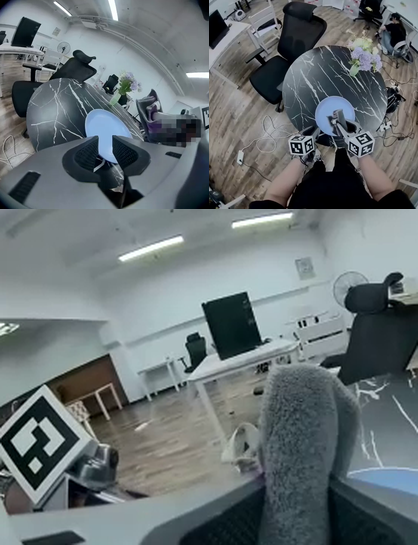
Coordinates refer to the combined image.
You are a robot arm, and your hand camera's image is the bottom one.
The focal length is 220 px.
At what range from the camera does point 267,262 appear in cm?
484.0

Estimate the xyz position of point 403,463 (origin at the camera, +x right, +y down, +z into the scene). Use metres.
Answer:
(0.272, 0.139, 0.232)

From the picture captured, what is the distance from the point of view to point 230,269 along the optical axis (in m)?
4.993

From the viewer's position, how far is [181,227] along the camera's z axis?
4.306 meters

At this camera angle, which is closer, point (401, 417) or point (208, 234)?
point (401, 417)

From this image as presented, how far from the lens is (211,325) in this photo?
1.842m

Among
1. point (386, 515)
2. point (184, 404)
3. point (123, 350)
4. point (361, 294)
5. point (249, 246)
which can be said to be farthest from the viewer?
point (123, 350)

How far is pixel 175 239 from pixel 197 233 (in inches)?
34.72

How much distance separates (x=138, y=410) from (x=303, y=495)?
540.5 cm

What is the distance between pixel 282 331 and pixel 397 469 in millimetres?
5173

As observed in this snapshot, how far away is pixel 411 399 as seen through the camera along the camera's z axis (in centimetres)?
35.0

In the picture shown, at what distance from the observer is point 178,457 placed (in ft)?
7.881

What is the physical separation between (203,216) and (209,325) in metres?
3.573

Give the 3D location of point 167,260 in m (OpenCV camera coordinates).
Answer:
(-1.118, -2.647, 5.142)

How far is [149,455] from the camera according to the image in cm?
276.8

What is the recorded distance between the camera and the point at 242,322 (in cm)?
182.4

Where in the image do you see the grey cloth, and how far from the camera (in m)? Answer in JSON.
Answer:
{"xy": [299, 421], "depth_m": 0.093}

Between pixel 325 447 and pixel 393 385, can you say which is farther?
pixel 393 385
